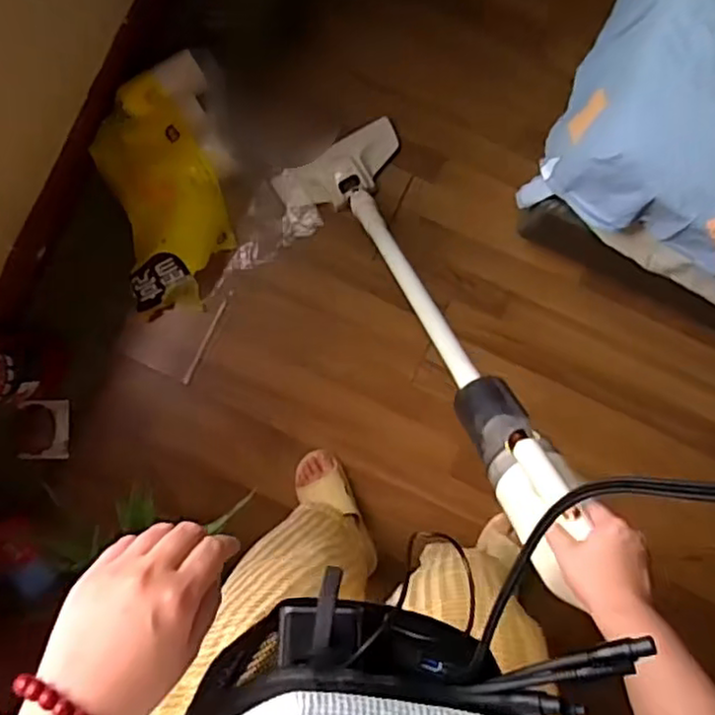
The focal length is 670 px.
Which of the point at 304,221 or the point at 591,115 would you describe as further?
the point at 304,221

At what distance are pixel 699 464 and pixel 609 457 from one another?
0.18 metres

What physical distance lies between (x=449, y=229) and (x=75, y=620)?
1.13m

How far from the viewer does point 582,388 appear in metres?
1.48

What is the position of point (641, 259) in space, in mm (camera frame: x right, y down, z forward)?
(445, -155, 1065)

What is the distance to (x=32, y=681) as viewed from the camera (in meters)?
0.34

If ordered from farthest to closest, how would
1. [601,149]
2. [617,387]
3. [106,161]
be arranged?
[617,387], [106,161], [601,149]

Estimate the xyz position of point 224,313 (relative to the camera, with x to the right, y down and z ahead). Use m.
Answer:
(-0.271, -0.091, 1.354)

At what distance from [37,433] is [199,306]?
16.24 inches

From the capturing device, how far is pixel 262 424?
4.565 feet

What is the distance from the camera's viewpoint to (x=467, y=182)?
133.2cm

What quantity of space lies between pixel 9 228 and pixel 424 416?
846mm

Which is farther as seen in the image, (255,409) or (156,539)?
(255,409)

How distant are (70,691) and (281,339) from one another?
1058 mm

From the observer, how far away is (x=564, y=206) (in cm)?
108.9

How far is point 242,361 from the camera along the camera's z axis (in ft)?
4.51

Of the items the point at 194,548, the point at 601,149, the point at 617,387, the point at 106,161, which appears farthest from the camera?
the point at 617,387

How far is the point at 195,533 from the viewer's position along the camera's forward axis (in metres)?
0.40

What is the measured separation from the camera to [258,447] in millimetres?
1392

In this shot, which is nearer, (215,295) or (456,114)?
(215,295)

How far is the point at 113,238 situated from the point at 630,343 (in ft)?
3.56

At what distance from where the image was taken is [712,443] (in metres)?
1.45

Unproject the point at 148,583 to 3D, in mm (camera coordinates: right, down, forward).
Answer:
(-111, 119, 361)
